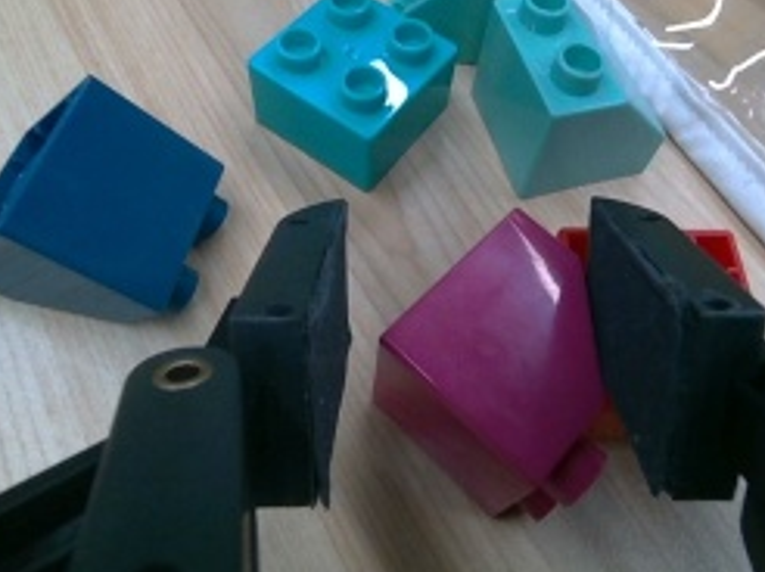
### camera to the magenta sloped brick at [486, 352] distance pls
About 3.4 in.

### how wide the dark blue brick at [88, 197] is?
About 1.7 in.

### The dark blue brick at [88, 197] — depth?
About 4.3 in.

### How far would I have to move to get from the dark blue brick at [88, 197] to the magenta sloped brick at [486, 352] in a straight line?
About 2.7 in.

